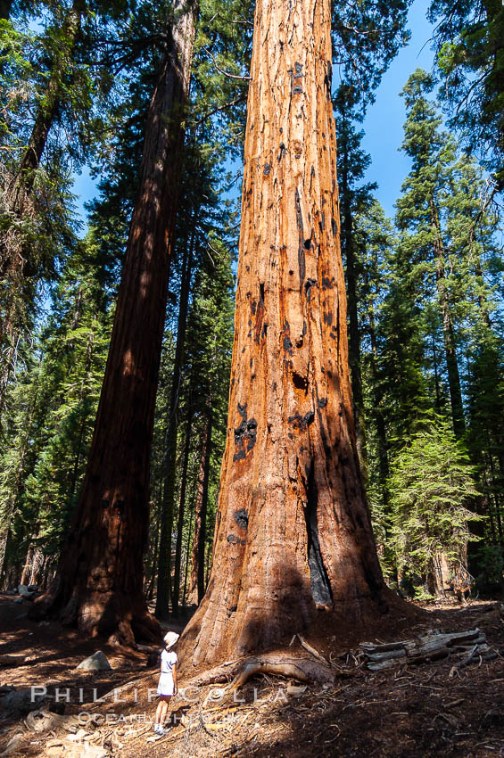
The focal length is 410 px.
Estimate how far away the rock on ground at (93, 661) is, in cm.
451.6
